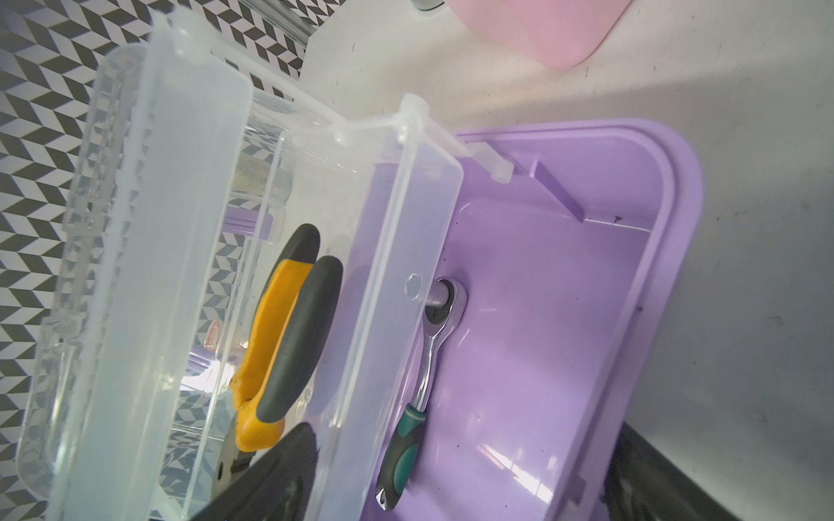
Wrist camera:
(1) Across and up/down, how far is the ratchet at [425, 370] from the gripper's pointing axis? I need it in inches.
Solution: left: 0.2 in / down: 2.3 in
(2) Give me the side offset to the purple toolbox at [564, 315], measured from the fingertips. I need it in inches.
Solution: right: 2.6 in
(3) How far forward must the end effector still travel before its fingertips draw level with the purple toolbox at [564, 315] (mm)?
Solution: about 64 mm
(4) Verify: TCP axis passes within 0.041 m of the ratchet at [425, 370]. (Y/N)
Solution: N
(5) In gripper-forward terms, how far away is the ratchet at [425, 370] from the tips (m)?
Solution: about 0.084 m
